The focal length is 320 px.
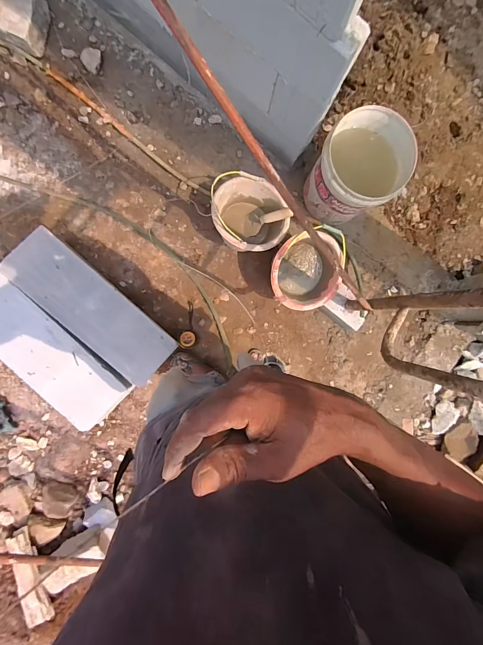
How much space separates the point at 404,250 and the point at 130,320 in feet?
4.231

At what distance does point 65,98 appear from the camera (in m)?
1.393

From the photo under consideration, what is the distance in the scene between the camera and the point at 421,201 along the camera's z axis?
1.566m

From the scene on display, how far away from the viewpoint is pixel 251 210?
4.419 feet

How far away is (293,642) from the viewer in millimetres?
166

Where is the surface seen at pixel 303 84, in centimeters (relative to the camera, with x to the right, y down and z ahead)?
(19.2, -73.7, 97.8)

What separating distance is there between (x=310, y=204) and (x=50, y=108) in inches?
47.78

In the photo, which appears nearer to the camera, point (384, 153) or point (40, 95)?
point (384, 153)

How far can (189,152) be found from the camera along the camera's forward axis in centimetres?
145.5

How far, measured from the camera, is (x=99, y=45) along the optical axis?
1.418 m

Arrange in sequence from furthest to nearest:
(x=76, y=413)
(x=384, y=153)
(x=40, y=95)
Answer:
(x=40, y=95)
(x=384, y=153)
(x=76, y=413)

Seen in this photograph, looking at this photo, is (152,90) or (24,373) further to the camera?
(152,90)

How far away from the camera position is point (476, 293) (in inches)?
26.06

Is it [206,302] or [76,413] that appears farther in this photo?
[206,302]

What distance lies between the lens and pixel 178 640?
0.177 meters

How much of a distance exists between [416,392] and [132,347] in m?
1.324

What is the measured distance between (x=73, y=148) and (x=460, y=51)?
1.962m

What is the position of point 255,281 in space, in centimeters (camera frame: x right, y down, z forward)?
(6.2, -18.5, 142.1)

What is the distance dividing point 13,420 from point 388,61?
2.208 m

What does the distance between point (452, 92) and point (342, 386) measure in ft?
5.181

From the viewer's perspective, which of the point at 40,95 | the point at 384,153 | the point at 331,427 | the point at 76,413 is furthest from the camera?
the point at 40,95

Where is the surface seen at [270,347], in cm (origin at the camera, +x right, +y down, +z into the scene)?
(12.9, 11.2, 141.8)

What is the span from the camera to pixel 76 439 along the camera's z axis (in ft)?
4.175
